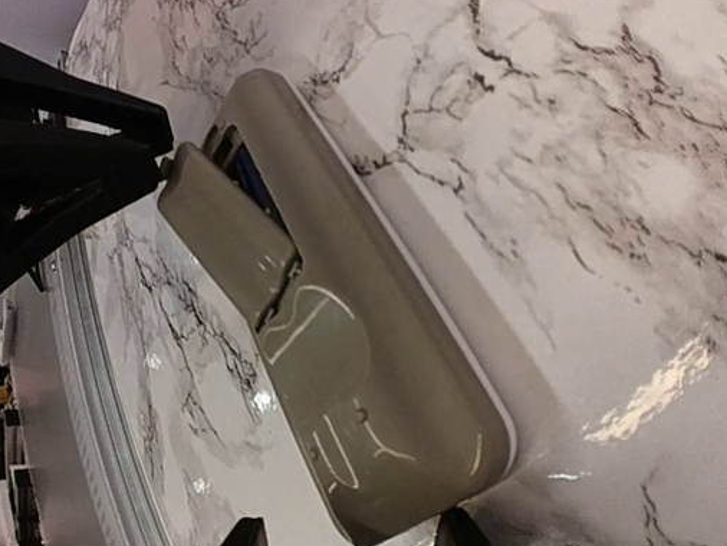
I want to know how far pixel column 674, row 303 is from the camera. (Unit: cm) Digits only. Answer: 7.3
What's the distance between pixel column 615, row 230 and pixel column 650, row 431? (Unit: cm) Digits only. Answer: 3.6
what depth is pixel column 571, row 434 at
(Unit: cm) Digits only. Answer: 8.4
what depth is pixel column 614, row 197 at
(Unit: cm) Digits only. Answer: 8.1
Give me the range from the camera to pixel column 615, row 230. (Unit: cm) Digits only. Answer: 8.1
